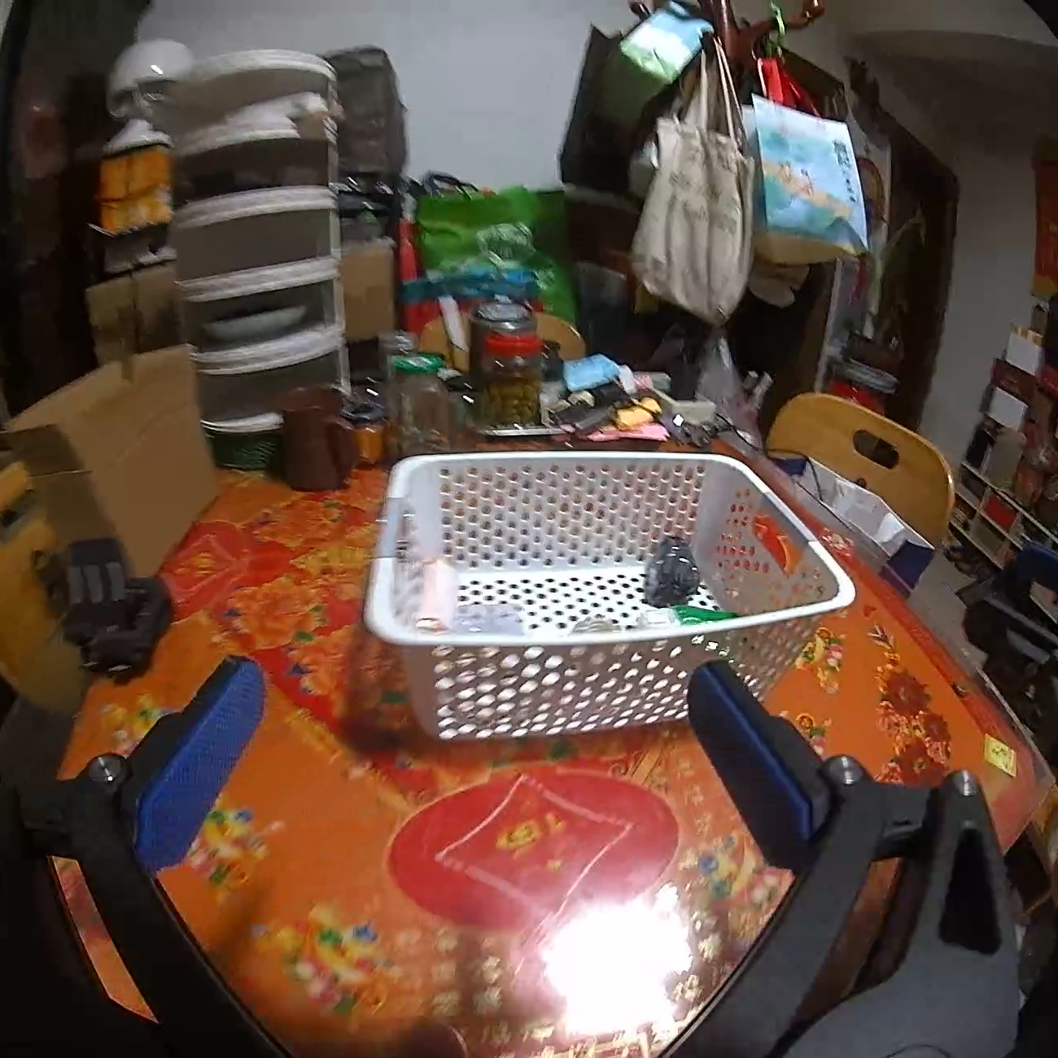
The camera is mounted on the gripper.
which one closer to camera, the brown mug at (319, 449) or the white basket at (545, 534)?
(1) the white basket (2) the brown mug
(1)
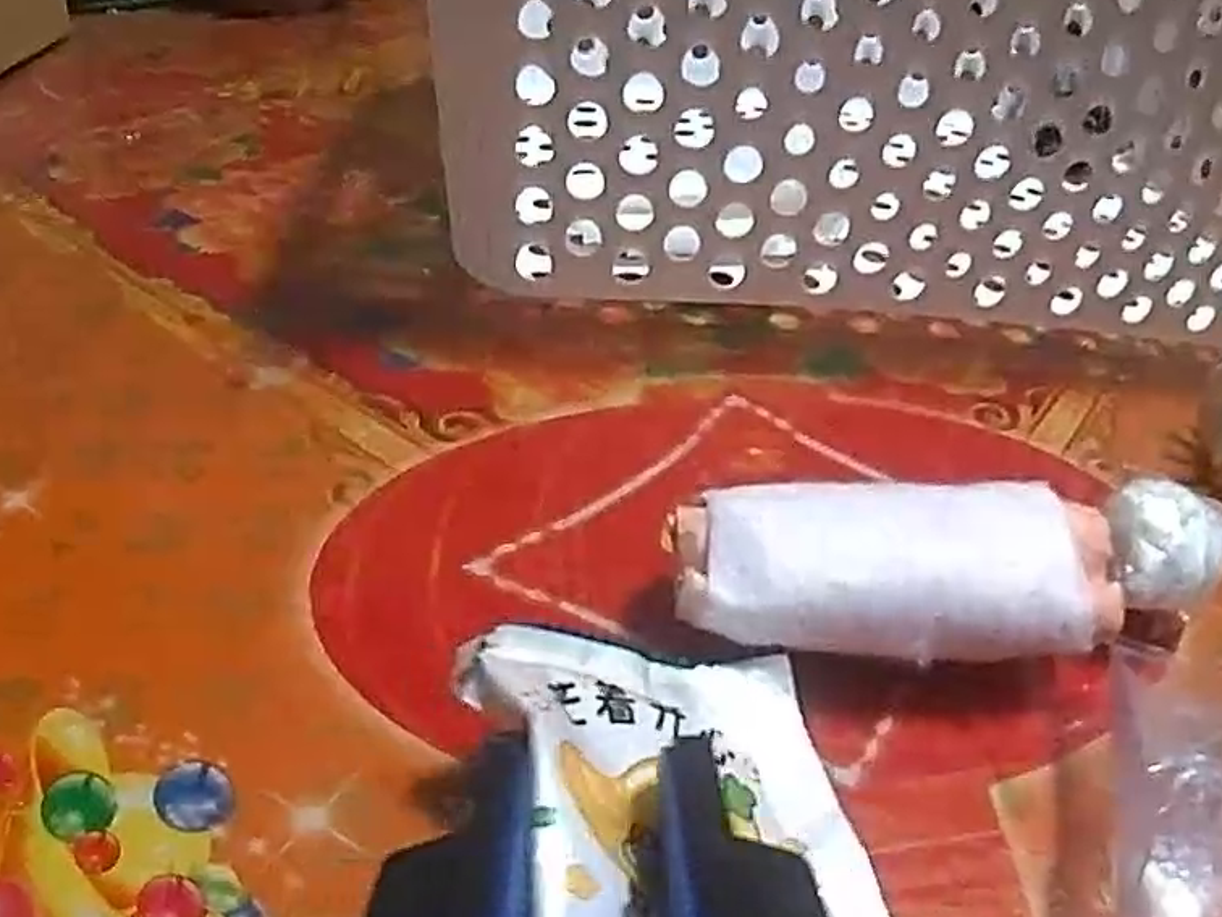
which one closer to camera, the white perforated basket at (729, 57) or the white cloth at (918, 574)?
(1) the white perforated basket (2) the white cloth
(2)
